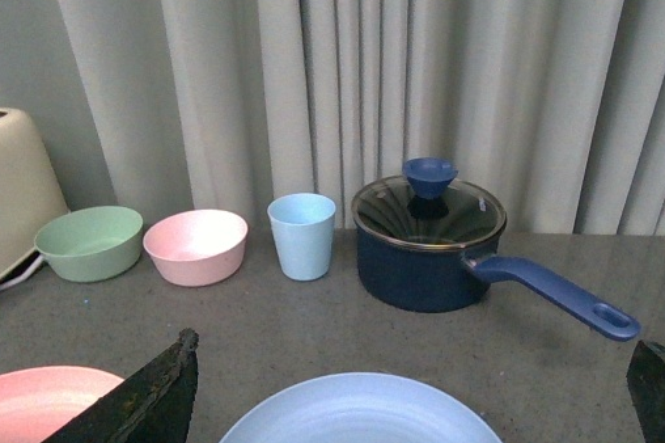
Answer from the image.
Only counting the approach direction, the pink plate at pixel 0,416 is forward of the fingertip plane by 0.209 m.
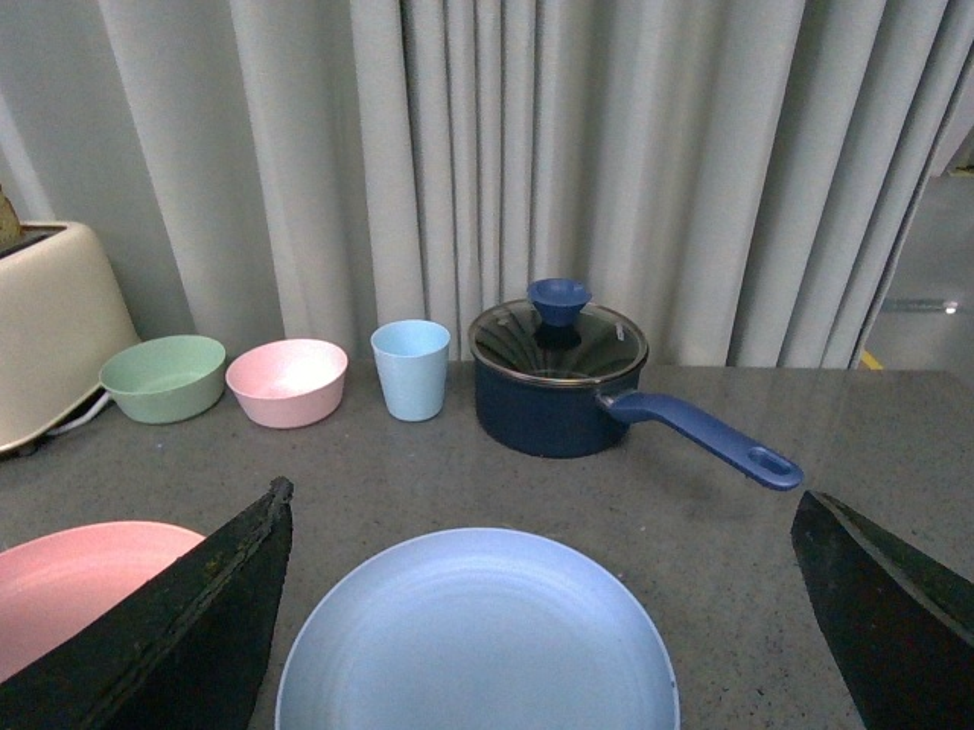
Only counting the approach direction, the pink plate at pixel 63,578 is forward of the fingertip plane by 0.208 m.
